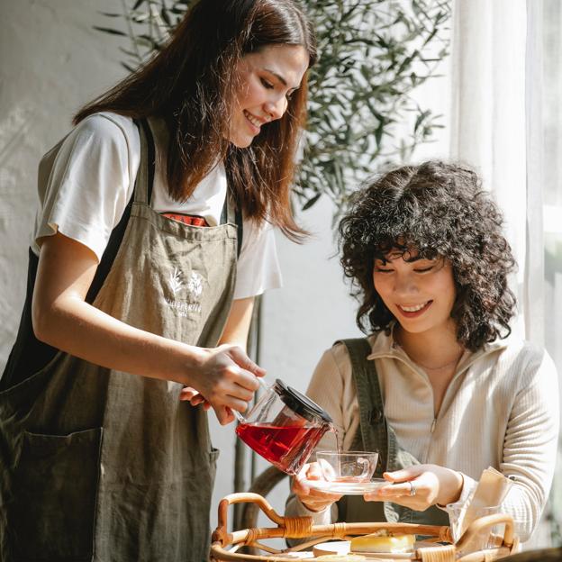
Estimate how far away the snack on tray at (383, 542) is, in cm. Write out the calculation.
Opposite edges: (350, 543), (414, 544)
Real size ≈ 8.9 cm
Size in pixels = sqrt((414 - 350)^2 + (544 - 543)^2) = 64 px
Focal length ≈ 1350 px
Distance from the camera = focal length * real size / size in pixels = 1350 * 8.9 / 64 = 187.7 cm
